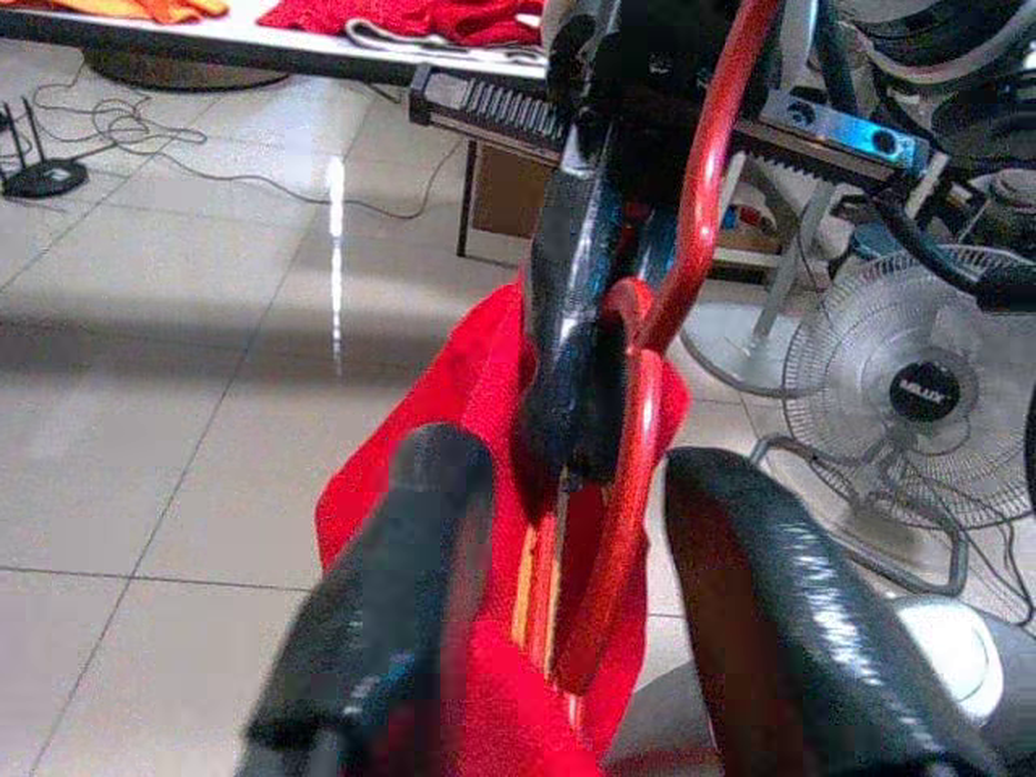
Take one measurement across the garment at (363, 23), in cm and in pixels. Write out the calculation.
Real size ~ 29.8 cm
Edge pixels: (259, 23), (526, 23)
Apparent size = 526 - 259 = 267 px
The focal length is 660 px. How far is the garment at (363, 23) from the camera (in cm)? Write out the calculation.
Distance from the camera = focal length * real size / apparent size = 660 * 29.8 / 267 = 73.7 cm
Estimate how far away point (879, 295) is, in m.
1.09
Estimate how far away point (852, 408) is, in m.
1.17
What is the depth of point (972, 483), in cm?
106.3
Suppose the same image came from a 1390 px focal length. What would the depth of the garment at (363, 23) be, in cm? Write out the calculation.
Distance from the camera = focal length * real size / apparent size = 1390 * 29.8 / 267 = 155.1 cm
